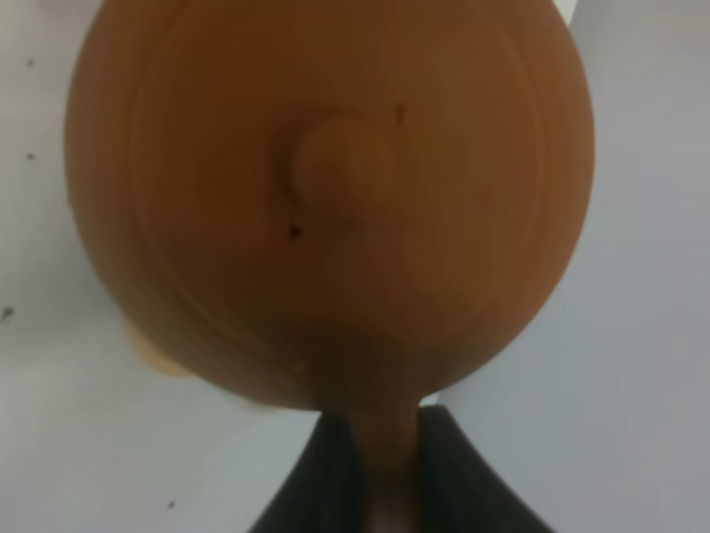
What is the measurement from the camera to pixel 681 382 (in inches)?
15.29

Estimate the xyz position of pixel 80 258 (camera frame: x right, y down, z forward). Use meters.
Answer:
(-0.075, -0.003, 0.185)

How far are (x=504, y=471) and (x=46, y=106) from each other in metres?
0.368

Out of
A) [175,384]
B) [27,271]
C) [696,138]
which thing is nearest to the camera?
[27,271]

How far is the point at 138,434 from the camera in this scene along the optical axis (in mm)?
232

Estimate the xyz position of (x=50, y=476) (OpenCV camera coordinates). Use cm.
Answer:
(-9.4, 6.4, 20.9)

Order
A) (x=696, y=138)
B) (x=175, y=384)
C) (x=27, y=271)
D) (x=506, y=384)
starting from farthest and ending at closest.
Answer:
(x=506, y=384)
(x=696, y=138)
(x=175, y=384)
(x=27, y=271)

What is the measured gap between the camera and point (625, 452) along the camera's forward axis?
39.8cm

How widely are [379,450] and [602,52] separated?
0.348 m

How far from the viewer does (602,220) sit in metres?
0.394

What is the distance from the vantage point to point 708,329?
0.384 m

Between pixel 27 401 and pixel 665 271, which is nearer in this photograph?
pixel 27 401

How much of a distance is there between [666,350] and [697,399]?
0.103ft

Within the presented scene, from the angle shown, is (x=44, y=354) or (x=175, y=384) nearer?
(x=44, y=354)

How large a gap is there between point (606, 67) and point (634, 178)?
0.213ft

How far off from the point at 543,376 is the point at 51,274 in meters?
0.318

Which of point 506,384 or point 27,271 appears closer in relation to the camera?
point 27,271

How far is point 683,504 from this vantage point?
0.380 metres

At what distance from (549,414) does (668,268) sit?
0.113 metres

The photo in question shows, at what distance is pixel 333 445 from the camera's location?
0.328 ft

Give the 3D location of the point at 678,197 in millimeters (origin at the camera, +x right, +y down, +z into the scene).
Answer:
(181, -41, 376)

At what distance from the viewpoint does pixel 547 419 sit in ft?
1.381

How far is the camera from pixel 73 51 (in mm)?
161
